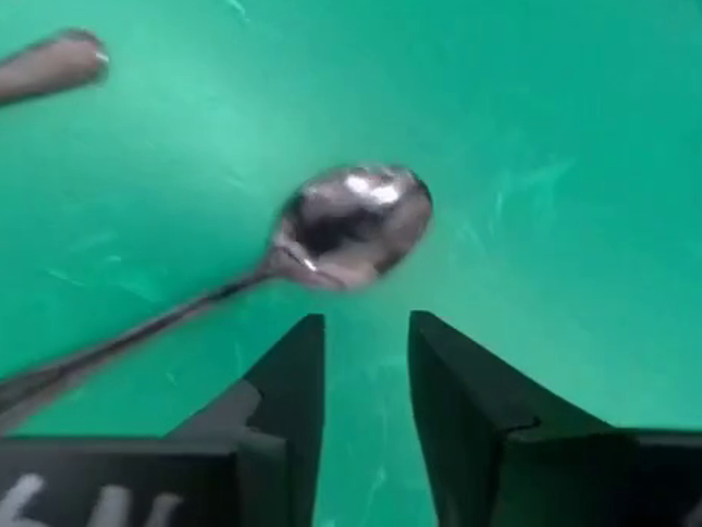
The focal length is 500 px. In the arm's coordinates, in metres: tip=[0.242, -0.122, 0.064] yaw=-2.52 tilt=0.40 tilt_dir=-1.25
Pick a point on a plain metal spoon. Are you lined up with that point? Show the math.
Plain metal spoon: at (347, 230)
Where the gripper would land: (318, 304)
Offset right in the image ≈ 0.009 m
Offset up in the image ≈ 0.026 m
Image right, in the arm's axes = (cos(yaw), sin(yaw)) = (cos(-2.52), sin(-2.52)) = (-0.813, -0.582)
Image up, in the arm's axes = (-sin(yaw), cos(yaw)) = (0.582, -0.813)
Move = offset right × image right + offset up × image up = 0.009 × (-0.813, -0.582) + 0.026 × (0.582, -0.813) = (0.008, -0.026) m
Goal = tip + move = (0.242, -0.122) + (0.008, -0.026) = (0.250, -0.148) m
Length of the move = √(0.008² + (-0.026)²) = 0.027 m
Lined up (within 0.02 m)? 0.027 ≥ 0.02, so no
